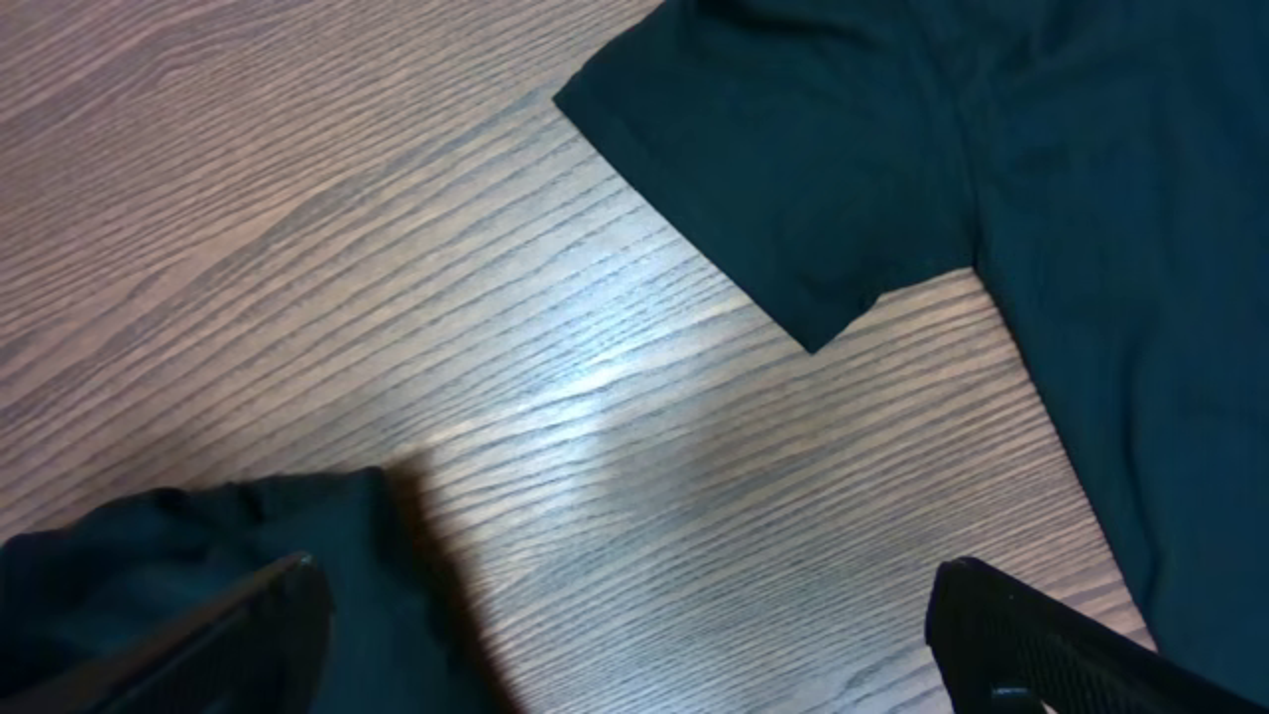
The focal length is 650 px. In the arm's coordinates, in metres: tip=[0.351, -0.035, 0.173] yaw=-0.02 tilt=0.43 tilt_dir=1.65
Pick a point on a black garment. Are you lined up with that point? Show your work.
Black garment: at (875, 141)
Where the gripper would land: (651, 435)
Gap right in the image ≈ 0.094 m
Gap up in the image ≈ 0.125 m
Image right, in the arm's axes = (cos(yaw), sin(yaw)) = (cos(-0.02), sin(-0.02)) = (1.000, -0.020)
Image up, in the arm's axes = (-sin(yaw), cos(yaw)) = (0.020, 1.000)
Move = gap right × image right + gap up × image up = 0.094 × (1.000, -0.020) + 0.125 × (0.020, 1.000) = (0.097, 0.123) m
Target = tip + move = (0.351, -0.035) + (0.097, 0.123) = (0.448, 0.088) m
Length of the move = √(0.097² + 0.123²) = 0.157 m
Lined up (within 0.02 m)? 0.157 ≥ 0.02, so no
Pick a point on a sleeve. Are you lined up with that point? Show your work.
Sleeve: at (764, 110)
Where the gripper would land: (651, 435)
Gap right in the image ≈ 0.047 m
Gap up in the image ≈ 0.139 m
Image right, in the arm's axes = (cos(yaw), sin(yaw)) = (cos(-0.02), sin(-0.02)) = (1.000, -0.020)
Image up, in the arm's axes = (-sin(yaw), cos(yaw)) = (0.020, 1.000)
Move = gap right × image right + gap up × image up = 0.047 × (1.000, -0.020) + 0.139 × (0.020, 1.000) = (0.050, 0.138) m
Target = tip + move = (0.351, -0.035) + (0.050, 0.138) = (0.401, 0.103) m
Length of the move = √(0.050² + 0.138²) = 0.147 m
Lined up (within 0.02 m)? 0.147 ≥ 0.02, so no
